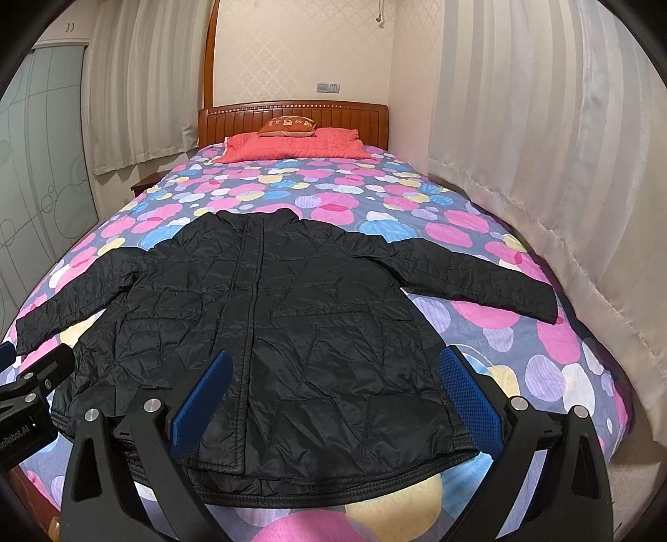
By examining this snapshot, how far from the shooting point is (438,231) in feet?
2.072

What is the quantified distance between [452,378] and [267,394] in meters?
0.207

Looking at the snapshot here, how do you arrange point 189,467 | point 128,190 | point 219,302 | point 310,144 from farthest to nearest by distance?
1. point 128,190
2. point 310,144
3. point 219,302
4. point 189,467

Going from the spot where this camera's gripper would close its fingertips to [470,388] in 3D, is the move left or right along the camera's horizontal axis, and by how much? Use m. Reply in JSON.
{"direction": "right", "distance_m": 0.049}

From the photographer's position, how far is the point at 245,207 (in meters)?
0.714

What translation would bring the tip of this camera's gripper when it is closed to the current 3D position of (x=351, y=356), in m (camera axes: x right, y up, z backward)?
(0.015, -0.054, -0.163)

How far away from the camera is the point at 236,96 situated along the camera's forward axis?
1.455 meters

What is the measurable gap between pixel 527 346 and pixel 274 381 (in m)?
0.390

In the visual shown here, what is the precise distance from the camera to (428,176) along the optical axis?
106.3 centimetres

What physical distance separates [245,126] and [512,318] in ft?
6.434

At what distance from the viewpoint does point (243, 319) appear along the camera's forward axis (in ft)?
1.054

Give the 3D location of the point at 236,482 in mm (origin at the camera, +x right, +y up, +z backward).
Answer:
(-91, -183, -163)

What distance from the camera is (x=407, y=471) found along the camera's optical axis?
0.629ft

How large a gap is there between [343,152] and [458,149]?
73.5 centimetres

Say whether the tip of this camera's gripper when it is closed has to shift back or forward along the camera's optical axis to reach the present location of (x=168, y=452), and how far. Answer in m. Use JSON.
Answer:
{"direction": "back", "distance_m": 0.086}

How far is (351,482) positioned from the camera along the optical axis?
0.181 meters

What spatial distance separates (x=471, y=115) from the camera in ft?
2.273

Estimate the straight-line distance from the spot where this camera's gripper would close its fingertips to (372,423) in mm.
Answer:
150

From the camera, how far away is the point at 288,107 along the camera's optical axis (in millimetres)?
1540

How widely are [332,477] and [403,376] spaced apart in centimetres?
14.1

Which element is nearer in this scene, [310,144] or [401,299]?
[401,299]

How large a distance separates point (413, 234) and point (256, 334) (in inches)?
17.80

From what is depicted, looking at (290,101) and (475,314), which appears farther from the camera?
(290,101)

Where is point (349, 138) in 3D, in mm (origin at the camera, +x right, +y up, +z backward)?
(76, 908, -1465)

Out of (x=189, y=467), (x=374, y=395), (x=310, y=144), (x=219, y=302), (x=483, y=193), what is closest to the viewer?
(x=189, y=467)

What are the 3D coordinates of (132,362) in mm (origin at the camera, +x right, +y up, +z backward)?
(-260, -104, -235)

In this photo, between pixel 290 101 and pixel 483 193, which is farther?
pixel 290 101
